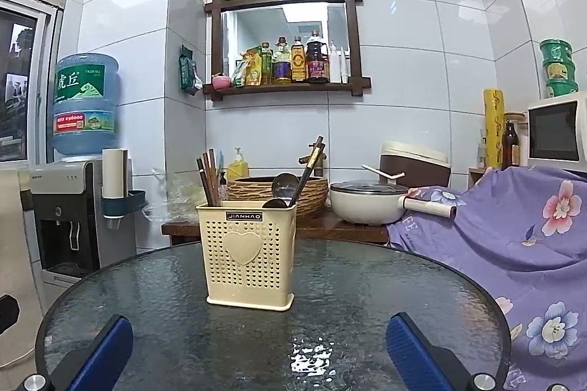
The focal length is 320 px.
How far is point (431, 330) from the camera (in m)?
0.373
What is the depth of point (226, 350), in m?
0.368
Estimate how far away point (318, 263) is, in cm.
68.0
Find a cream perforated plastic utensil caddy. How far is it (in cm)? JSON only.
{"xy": [248, 241], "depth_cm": 45.0}
